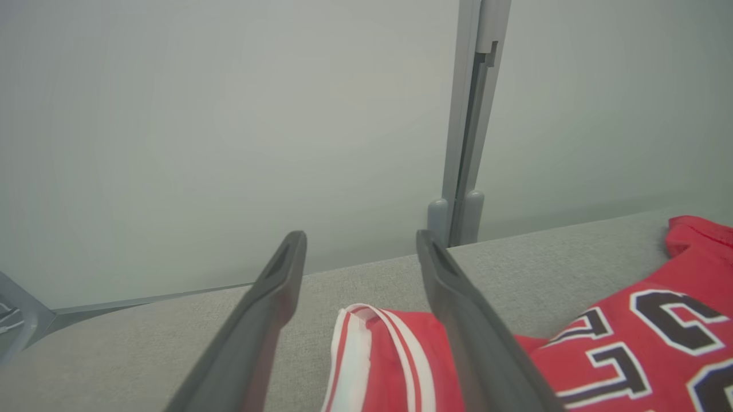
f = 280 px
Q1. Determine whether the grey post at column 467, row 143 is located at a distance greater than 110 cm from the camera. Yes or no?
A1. No

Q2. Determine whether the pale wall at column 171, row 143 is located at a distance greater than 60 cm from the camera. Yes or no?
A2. No

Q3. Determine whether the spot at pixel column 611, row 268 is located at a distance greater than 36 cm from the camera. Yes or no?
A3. No

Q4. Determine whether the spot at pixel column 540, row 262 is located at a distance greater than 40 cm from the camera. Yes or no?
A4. No

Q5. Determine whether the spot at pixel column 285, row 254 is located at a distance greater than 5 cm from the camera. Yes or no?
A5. Yes

